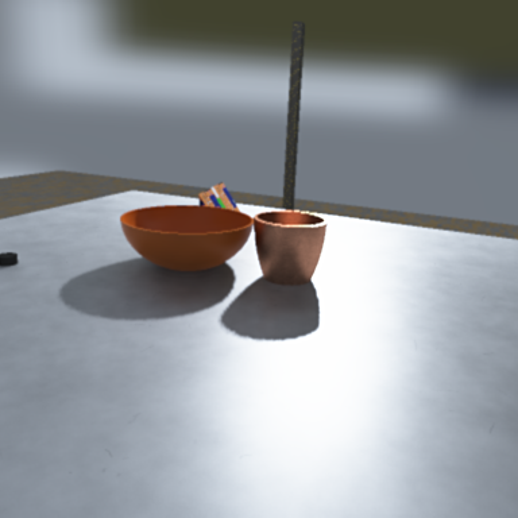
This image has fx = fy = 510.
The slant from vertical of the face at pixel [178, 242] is 13 deg.
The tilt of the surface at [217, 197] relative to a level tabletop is 55 deg.
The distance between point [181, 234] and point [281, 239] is 0.111 metres.
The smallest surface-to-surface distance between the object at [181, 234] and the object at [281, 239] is 0.008 metres.
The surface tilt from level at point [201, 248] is 68 deg.
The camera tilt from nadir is 73 deg.
